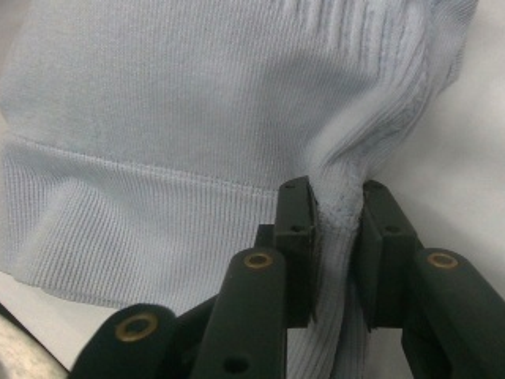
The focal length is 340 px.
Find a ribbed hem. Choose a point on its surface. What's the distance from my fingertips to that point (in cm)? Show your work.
Where the fingertips would meet: at (323, 209), depth: about 11.2 cm
Ribbed hem: at (123, 232), depth: about 11.9 cm
Forward = object depth - fingertip depth = 11.9 - 11.2 = 0.7 cm
Right of the fingertips: about -6.9 cm
Down from the fingertips: about 0.9 cm
Distance = sqrt(forward^2 + right^2 + down^2) = sqrt(0.7^2 + (-6.9)^2 + 0.9^2) = 7.0 cm
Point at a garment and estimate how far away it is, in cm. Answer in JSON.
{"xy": [182, 103], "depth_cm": 11.1}
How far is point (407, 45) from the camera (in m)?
0.094
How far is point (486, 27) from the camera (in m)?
0.141
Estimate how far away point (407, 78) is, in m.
0.093
